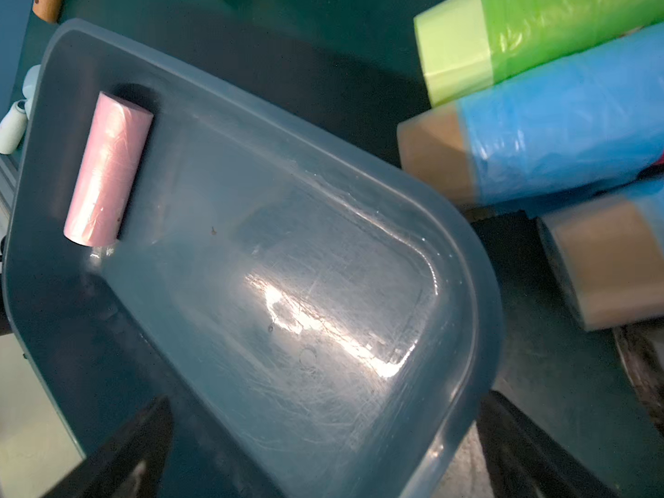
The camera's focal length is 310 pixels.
**Question:** Left or right: which way does the pink roll @ (123, 121) travel to reach the green roll @ (506, 25) in this shot?
**Answer:** right

**Question:** With the pink roll @ (123, 121) as the destination, does the green roll @ (506, 25) travel closer to the camera or farther from the camera?
**Answer:** farther

